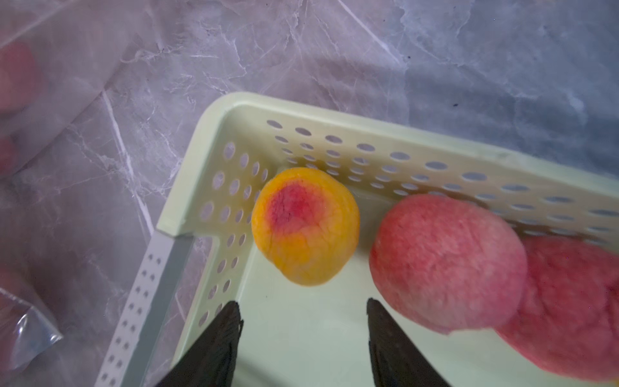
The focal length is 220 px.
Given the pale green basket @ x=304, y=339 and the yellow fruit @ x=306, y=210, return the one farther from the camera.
I think the pale green basket.

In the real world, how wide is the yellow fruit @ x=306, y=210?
It measures about 6.0cm.

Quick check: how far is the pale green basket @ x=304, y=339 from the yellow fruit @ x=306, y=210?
Roughly 9.3cm.

